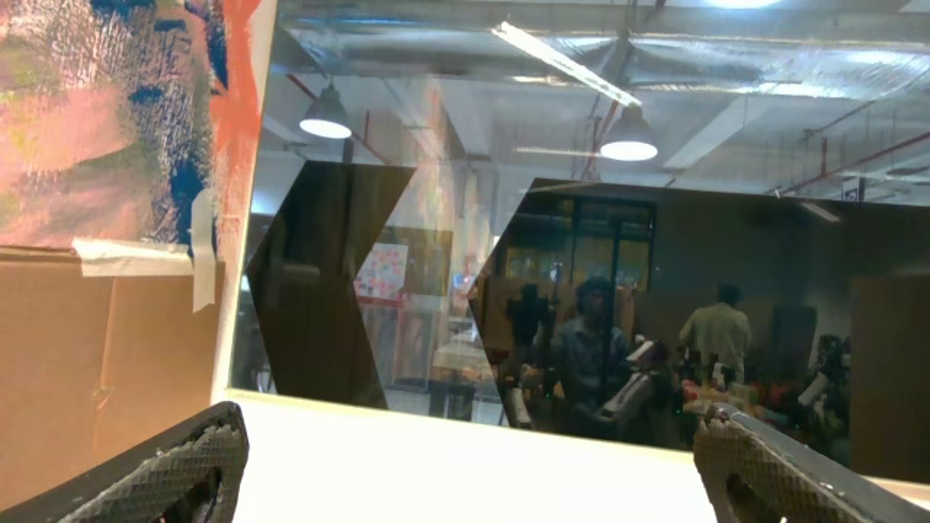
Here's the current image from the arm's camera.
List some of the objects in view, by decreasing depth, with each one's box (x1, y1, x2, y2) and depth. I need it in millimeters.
glossy black glass panel: [231, 0, 930, 482]; 774 mm
colorful abstract painting: [0, 0, 262, 250]; 580 mm
cardboard box: [0, 250, 218, 510]; 569 mm

